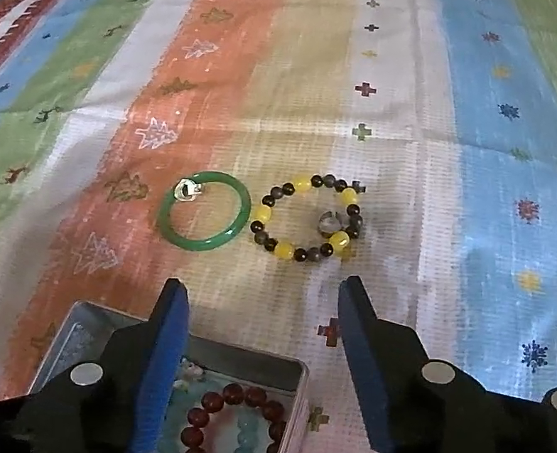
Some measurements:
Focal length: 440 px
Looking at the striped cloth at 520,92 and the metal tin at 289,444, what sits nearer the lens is the metal tin.
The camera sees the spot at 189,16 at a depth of 0.50 m.
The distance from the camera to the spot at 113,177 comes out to 0.37 m.
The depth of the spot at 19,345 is 0.28 m.
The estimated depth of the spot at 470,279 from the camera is 0.29 m.
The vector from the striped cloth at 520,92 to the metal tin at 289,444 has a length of 0.38 m.
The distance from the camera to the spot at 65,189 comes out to 0.37 m.
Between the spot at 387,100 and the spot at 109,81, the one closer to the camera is the spot at 387,100.
